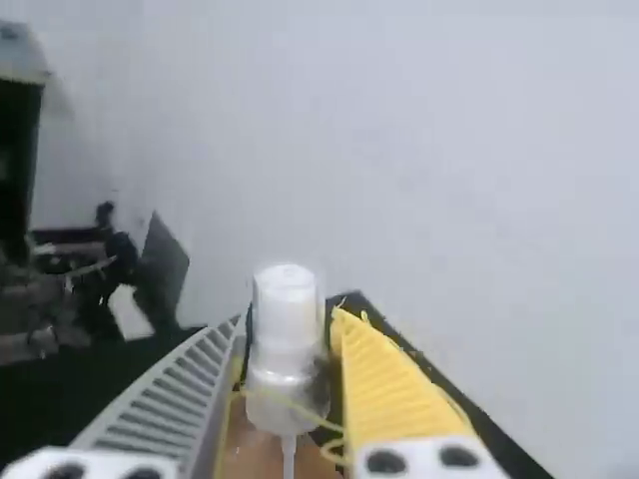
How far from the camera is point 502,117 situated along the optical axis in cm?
58.8

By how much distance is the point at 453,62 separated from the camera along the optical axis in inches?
24.71

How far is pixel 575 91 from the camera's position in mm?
523

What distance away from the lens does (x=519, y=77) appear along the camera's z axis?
1.864ft

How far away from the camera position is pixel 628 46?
0.483m

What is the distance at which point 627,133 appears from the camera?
0.491m
